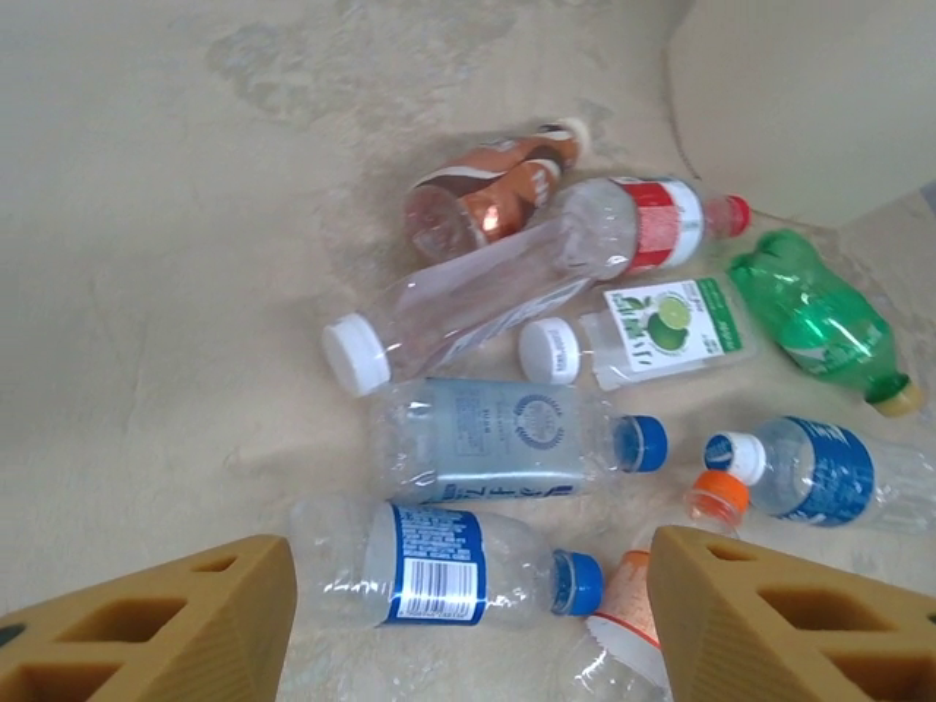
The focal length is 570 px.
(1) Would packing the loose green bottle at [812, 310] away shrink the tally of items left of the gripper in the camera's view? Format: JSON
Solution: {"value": "no"}
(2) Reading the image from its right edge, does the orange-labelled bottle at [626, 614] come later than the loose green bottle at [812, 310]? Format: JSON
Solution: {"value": "yes"}
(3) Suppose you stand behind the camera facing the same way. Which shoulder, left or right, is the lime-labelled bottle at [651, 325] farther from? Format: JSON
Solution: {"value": "left"}
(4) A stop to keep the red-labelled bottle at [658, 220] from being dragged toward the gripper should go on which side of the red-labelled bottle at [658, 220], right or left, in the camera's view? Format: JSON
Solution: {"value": "left"}
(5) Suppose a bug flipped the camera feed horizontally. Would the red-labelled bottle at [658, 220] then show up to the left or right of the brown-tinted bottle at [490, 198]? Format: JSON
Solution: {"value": "left"}
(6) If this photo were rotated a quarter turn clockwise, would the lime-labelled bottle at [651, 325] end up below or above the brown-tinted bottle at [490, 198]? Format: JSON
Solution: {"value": "below"}
